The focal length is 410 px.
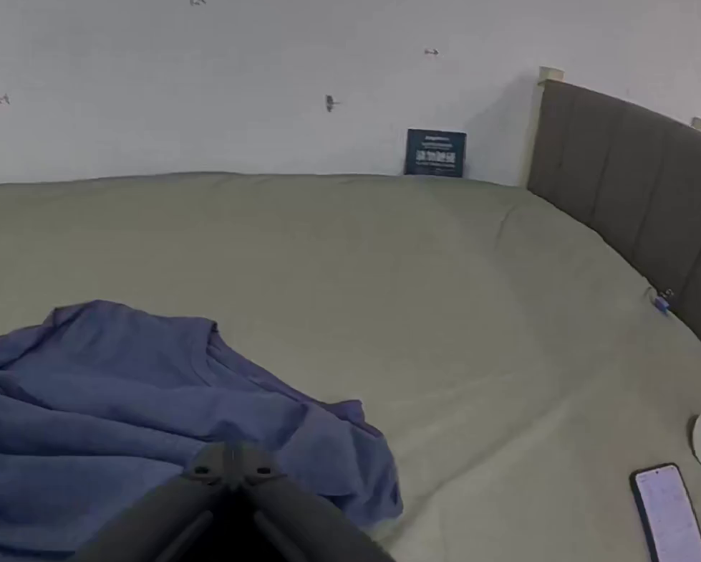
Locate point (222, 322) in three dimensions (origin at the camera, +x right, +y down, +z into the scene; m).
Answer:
(-0.160, 0.054, 0.492)

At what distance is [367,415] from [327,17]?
36.61 inches

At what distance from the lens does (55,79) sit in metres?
0.821

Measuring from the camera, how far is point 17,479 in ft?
0.694

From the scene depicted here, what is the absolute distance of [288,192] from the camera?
36.10 inches

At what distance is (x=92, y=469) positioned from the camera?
0.798 ft

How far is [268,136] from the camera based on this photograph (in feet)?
3.372

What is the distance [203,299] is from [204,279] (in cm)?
5.3

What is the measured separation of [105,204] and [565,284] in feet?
3.036

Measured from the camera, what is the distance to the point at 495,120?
1.091m

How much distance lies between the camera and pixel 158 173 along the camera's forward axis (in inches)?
40.57

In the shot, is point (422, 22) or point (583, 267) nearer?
point (583, 267)

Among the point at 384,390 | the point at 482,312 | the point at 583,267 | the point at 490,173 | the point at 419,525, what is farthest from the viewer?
the point at 490,173

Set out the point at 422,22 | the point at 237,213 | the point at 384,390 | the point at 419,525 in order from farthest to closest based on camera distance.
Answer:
the point at 422,22 > the point at 237,213 > the point at 384,390 > the point at 419,525

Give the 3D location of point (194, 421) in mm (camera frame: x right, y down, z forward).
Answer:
(-133, 127, 330)

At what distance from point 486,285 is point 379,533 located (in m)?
0.421

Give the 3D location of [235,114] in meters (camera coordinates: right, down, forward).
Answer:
(-0.287, -0.441, 0.981)

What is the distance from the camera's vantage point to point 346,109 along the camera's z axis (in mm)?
1026

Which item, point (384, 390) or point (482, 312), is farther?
point (482, 312)

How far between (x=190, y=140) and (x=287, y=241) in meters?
0.536

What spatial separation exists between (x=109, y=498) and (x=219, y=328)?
0.890ft

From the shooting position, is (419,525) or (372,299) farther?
(372,299)

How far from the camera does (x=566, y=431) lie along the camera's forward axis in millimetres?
398
